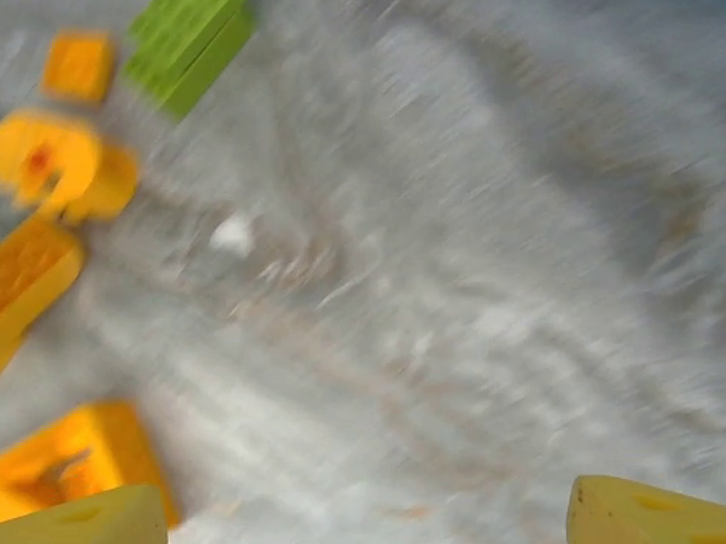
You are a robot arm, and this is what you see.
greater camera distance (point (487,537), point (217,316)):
point (217,316)
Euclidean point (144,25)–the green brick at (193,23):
1 inch
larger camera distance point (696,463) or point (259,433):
point (259,433)
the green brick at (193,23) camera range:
10 inches
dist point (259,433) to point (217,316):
2 inches
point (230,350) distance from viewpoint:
10 inches
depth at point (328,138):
11 inches
